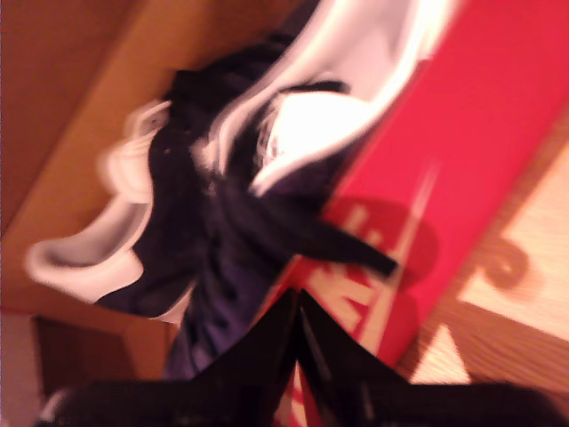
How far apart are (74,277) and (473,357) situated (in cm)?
21.3

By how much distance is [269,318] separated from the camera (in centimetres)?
10.6

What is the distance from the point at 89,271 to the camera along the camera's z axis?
0.774 feet

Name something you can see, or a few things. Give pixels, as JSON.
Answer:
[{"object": "dark shoe", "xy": [223, 205]}]

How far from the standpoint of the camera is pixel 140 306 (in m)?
0.261

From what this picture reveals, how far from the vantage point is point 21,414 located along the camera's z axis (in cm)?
22.1

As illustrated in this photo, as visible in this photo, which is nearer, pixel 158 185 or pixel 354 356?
pixel 354 356

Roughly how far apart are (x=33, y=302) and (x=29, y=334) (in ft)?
0.089

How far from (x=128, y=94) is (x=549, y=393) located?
0.255m

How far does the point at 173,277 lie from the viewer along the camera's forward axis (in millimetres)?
249

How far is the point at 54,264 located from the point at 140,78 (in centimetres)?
12.1

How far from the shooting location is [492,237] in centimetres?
17.2

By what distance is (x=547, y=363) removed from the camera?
0.468 ft

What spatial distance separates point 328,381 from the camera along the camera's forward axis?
79mm

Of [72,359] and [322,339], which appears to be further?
[72,359]

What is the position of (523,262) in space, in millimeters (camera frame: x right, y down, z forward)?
(92, 19, 160)

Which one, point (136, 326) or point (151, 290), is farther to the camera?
point (136, 326)

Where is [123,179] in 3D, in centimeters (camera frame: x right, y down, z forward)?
(-9.8, -2.0, 23.8)
